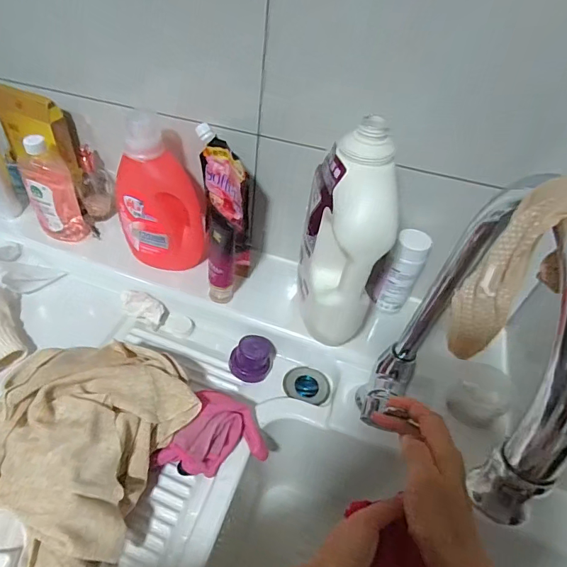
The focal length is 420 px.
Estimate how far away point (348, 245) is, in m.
0.46
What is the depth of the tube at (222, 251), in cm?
61.2
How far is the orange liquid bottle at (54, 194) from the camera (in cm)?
70.4
